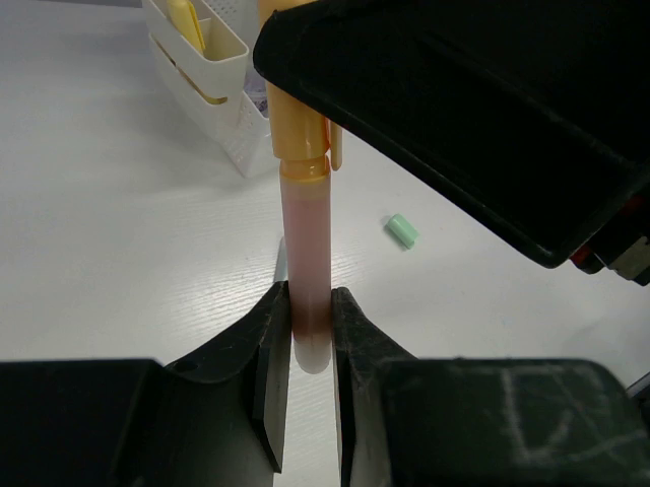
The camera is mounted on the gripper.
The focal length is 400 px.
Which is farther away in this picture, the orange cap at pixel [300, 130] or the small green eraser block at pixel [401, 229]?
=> That would be the small green eraser block.
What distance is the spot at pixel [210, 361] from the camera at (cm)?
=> Around 7.8 cm.
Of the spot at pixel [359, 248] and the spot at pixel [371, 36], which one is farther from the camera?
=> The spot at pixel [359, 248] is the more distant one.
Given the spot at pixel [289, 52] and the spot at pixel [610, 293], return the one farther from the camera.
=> The spot at pixel [610, 293].
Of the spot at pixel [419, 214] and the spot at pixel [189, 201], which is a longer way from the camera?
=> The spot at pixel [419, 214], by depth.
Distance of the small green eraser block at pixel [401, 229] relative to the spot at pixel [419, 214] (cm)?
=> roughly 5.9 cm
